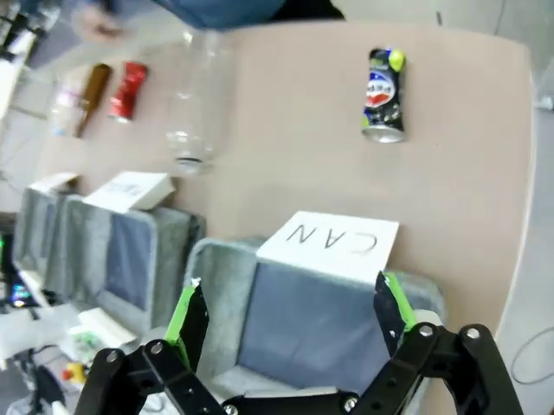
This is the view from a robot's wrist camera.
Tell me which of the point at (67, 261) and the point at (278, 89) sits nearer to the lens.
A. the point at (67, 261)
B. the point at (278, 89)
B

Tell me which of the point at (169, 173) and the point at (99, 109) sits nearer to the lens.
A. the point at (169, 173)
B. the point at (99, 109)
A

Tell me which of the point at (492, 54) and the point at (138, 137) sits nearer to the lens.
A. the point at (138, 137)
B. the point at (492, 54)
B

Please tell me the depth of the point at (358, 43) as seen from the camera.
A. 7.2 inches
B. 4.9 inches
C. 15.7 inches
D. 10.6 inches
C

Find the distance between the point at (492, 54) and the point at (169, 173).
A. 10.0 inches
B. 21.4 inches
B

